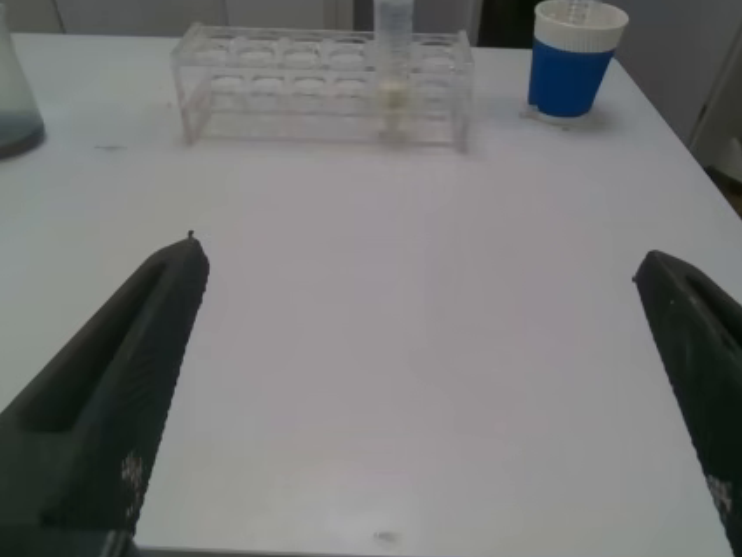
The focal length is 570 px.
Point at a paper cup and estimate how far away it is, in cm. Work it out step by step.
Pixel: (575, 48)
Edges: (533, 58), (608, 65)
Size in pixels = √((608 − 533)² + (65 − 58)²) = 75 px
Physical size ≈ 6.4 cm
Depth = focal length × physical size ÷ size in pixels = 570 × 6.4 ÷ 75 = 48.6 cm
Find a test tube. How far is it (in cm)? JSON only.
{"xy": [397, 21], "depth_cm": 43.3}
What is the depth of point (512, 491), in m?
0.255
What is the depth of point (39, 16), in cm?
132.5
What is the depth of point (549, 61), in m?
0.489
